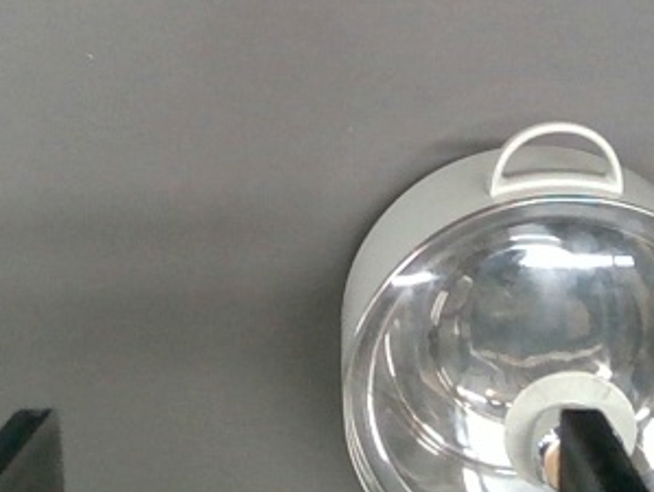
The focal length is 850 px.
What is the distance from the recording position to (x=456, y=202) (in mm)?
474

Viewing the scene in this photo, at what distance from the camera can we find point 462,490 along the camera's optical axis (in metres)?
0.53

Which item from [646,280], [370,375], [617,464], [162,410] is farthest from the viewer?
[162,410]

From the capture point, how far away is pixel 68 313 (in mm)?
617

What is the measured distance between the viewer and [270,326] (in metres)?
0.61

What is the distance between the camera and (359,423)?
0.49 m

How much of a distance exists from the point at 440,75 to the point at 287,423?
0.28 m

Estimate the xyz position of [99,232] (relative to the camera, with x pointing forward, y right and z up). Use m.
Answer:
(0.597, -0.158, 0.010)

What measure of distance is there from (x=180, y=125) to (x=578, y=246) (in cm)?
27.4

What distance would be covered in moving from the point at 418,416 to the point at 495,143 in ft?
0.61

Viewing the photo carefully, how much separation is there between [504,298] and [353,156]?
0.14 m

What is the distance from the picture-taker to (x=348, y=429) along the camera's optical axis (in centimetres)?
48.8

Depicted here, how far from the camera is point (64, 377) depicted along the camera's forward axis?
63.2 centimetres

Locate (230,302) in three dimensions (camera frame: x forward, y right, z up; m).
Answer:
(0.609, -0.068, -0.039)

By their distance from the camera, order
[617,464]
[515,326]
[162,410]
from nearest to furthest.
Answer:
[617,464]
[515,326]
[162,410]

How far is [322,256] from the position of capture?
59.6 centimetres

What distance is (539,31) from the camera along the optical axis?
542 millimetres

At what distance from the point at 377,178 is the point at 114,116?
0.599ft

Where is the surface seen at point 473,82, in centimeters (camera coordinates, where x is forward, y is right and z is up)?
(55.4, 9.8, 10.9)

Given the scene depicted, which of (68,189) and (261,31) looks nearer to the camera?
(261,31)

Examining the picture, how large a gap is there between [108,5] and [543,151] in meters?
0.30

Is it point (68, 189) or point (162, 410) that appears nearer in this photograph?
point (68, 189)

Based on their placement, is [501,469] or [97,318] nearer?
[501,469]
